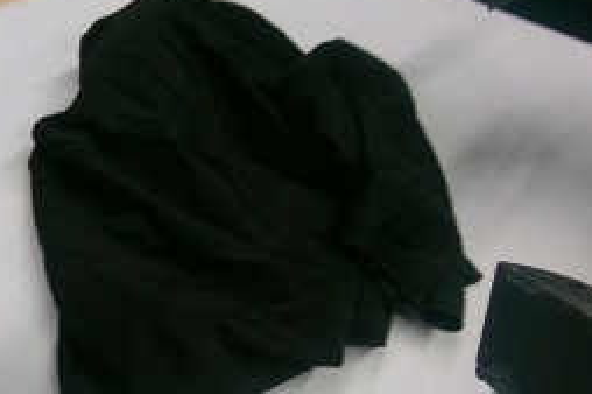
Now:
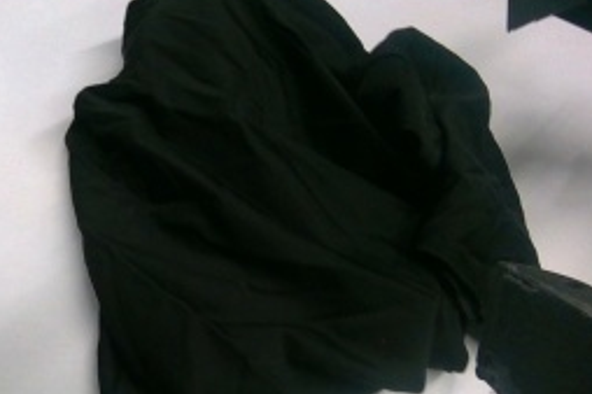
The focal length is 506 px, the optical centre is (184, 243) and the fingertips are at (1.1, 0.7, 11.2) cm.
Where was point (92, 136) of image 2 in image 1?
[49, 160]
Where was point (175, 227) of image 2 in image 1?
[124, 236]
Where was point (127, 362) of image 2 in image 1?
[81, 356]
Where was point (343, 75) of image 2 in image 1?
[271, 89]
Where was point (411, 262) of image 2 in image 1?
[334, 252]
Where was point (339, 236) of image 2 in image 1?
[268, 234]
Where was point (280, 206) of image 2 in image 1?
[214, 211]
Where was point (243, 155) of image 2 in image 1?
[179, 168]
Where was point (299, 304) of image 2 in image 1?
[233, 296]
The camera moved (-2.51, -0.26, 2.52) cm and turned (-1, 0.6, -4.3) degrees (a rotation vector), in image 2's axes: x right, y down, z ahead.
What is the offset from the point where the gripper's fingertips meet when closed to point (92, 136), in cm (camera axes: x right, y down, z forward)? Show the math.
In image 1: (49, 160)
Lens distortion: small
Without the rotation = (49, 160) rotated by (1, -0.6, 4.3) degrees = (50, 141)
Shift in x = 50 − 92 = -42 px
Pixels from centre = 50 − 184 = -134 px
Depth = (focal length × move right − pixels from centre × move ahead) / shift = (506 × (-2.51) − (-134) × 2.52) / (-42) = (-1270.06 − (-337.68)) / (-42) = -932.38 / (-42) = 22.2 cm
Right of the camera = (x − centre x) × depth / focal length = (92 − 184) × 22.2 / 506 = -4.0 cm
Down from the camera = (y − centre y) × depth / focal length = (136 − 243) × 22.2 / 506 = -4.7 cm
From the fingertips = (right, down, depth) − fingertips = (-4.0, -4.7, 22.2) − (1.1, 0.7, 11.2) = (-5.1, -5.4, 11.0) cm
Between the fingers? no
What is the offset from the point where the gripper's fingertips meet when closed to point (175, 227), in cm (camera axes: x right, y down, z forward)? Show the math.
In image 1: (124, 236)
Lens distortion: small
Without the rotation = (124, 236) rotated by (1, -0.6, 4.3) degrees = (120, 222)
Shift in x = 120 − 175 = -55 px
Pixels from centre = 120 − 184 = -64 px
Depth = (focal length × move right − pixels from centre × move ahead) / shift = (506 × (-2.51) − (-64) × 2.52) / (-55) = (-1270.06 − (-161.28)) / (-55) = -1108.78 / (-55) = 20.2 cm
Right of the camera = (x − centre x) × depth / focal length = (175 − 184) × 20.2 / 506 = -0.4 cm
Down from the camera = (y − centre y) × depth / focal length = (227 − 243) × 20.2 / 506 = -0.6 cm
From the fingertips = (right, down, depth) − fingertips = (-0.4, -0.6, 20.2) − (1.1, 0.7, 11.2) = (-1.5, -1.3, 9.0) cm
Between the fingers? no
